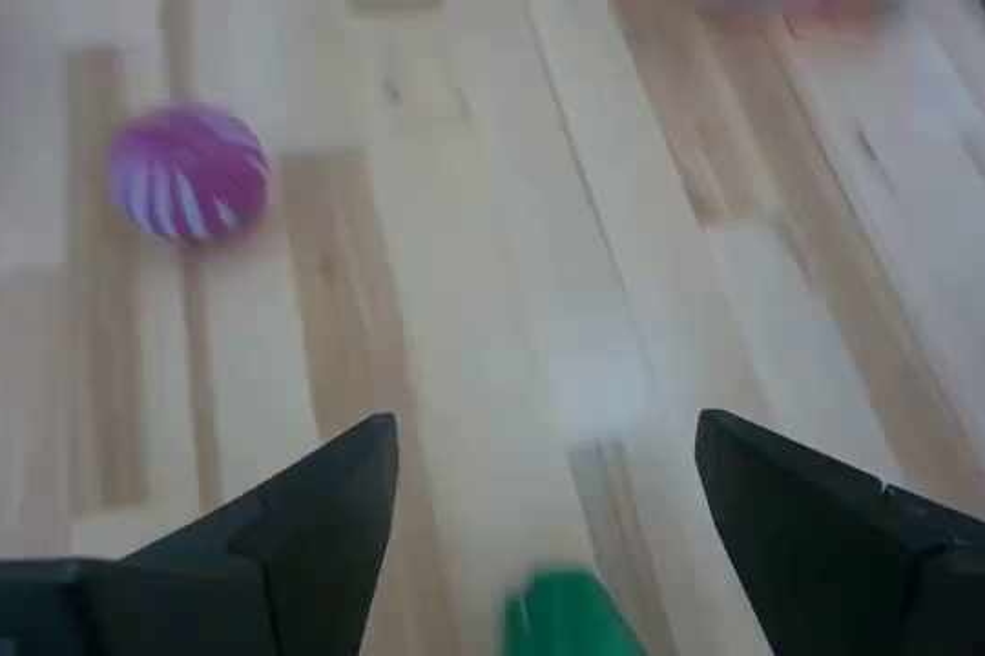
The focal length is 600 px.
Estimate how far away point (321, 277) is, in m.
0.24
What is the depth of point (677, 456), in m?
0.23
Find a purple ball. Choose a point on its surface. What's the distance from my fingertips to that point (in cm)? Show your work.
Where the fingertips would meet: at (550, 434), depth ≈ 10.9 cm
Purple ball: at (188, 163), depth ≈ 20.9 cm
Forward = object depth − fingertip depth = 20.9 − 10.9 = 10.0 cm
Right of the fingertips ≈ -11.8 cm
Down from the fingertips ≈ -7.9 cm
Straight-line distance = √(forward² + right² + down²) = √(10.0² + (-11.8)² + (-7.9)²) = 17.4 cm
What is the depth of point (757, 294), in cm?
25.9
